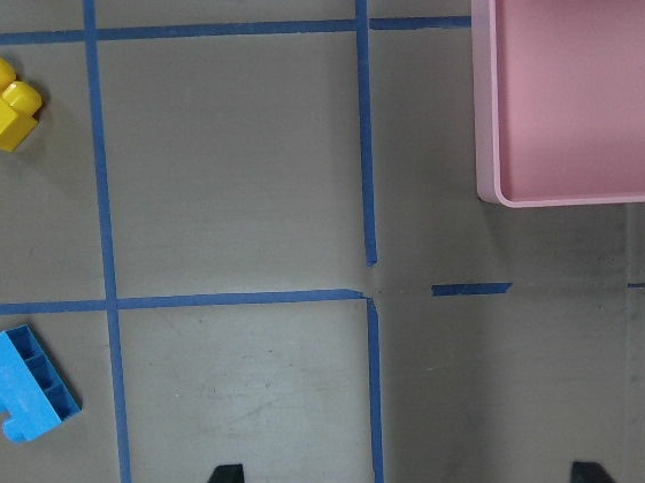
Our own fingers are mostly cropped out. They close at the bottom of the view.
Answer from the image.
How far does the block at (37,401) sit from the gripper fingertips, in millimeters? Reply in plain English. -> The distance from the fingertips to the block at (37,401) is 436mm.
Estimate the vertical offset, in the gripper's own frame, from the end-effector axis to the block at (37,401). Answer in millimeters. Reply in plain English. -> The up/down offset of the block at (37,401) from the tool axis, in the tool frame, is 86mm down.
